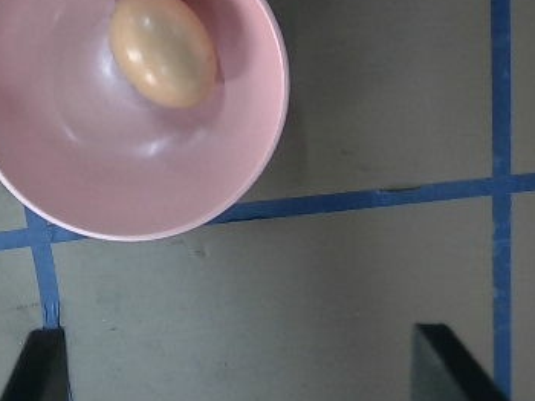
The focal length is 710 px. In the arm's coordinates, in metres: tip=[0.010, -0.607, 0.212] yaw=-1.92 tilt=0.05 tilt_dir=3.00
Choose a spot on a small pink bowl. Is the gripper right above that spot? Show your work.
Small pink bowl: pixel (116, 167)
Spot straight below the gripper: (205, 169)
Offset right in the image ≈ -0.042 m
Offset up in the image ≈ -0.001 m
Image right, in the arm's axes = (cos(yaw), sin(yaw)) = (cos(-1.92), sin(-1.92)) = (-0.342, -0.940)
Image up, in the arm's axes = (-sin(yaw), cos(yaw)) = (0.940, -0.342)
Move = offset right * image right + offset up * image up = -0.042 * (-0.342, -0.940) + (-0.001) * (0.940, -0.342) = (0.013, 0.040) m
Target = tip + move = (0.010, -0.607) + (0.013, 0.040) = (0.023, -0.567) m
Length of the move = sqrt(0.013^2 + 0.040^2) = 0.042 m
Lined up (within 0.02 m)? 0.042 >= 0.02, so no
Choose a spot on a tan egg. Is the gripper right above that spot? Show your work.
Tan egg: pixel (164, 52)
Spot straight below the gripper: (205, 169)
Offset right in the image ≈ -0.018 m
Offset up in the image ≈ 0.055 m
Image right, in the arm's axes = (cos(yaw), sin(yaw)) = (cos(-1.92), sin(-1.92)) = (-0.342, -0.940)
Image up, in the arm's axes = (-sin(yaw), cos(yaw)) = (0.940, -0.342)
Move = offset right * image right + offset up * image up = -0.018 * (-0.342, -0.940) + 0.055 * (0.940, -0.342) = (0.058, -0.002) m
Target = tip + move = (0.010, -0.607) + (0.058, -0.002) = (0.068, -0.609) m
Length of the move = sqrt(0.058^2 + (-0.002)^2) = 0.058 m
Lined up (within 0.02 m)? 0.058 >= 0.02, so no
